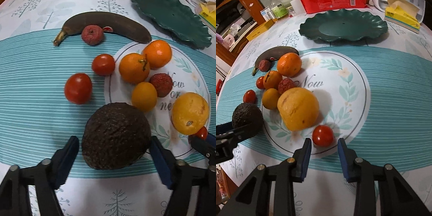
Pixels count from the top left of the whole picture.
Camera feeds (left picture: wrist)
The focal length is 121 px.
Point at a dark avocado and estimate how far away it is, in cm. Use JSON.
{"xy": [116, 138], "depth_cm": 8.5}
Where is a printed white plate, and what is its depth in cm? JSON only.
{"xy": [189, 71], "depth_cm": 18.5}
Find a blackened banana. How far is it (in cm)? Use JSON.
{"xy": [105, 23], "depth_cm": 15.0}
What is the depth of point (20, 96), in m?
0.13
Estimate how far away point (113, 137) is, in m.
0.09
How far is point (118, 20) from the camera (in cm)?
14.8
